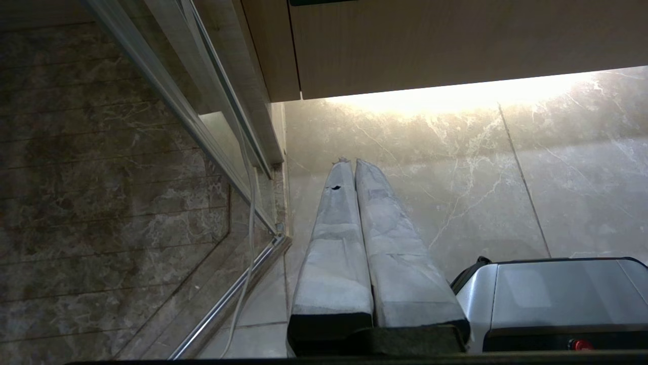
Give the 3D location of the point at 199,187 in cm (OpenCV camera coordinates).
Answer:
(-29.0, -0.7, 77.3)

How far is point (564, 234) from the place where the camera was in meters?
0.74

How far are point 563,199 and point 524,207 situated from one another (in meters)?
0.10

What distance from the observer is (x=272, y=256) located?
2.301 feet

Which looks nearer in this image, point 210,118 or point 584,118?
point 210,118

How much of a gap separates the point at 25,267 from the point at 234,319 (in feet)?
1.56

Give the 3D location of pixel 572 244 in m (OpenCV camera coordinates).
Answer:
(0.561, 0.120, 0.728)

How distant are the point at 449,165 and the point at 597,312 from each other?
42.5 cm

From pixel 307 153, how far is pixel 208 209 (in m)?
0.27

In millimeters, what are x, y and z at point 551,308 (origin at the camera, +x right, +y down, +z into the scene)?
(321, 165, 456)

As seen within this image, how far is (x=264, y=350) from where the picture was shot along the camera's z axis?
0.67 m

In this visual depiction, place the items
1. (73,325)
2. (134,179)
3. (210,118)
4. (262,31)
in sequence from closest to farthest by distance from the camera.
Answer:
(210,118) → (262,31) → (73,325) → (134,179)

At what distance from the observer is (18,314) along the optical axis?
68.2 cm

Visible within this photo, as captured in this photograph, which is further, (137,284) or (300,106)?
(300,106)

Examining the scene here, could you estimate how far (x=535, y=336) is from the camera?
17.59 inches

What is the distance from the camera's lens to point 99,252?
71.5cm

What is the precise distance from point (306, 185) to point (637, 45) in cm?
68.4

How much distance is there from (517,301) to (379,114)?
54.5 centimetres

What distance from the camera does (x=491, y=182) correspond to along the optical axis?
785 millimetres

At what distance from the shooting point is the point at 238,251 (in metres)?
0.71

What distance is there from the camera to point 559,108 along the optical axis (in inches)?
33.39

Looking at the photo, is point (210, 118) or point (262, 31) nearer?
point (210, 118)

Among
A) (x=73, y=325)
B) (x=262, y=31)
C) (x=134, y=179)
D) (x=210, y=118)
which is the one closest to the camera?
(x=210, y=118)
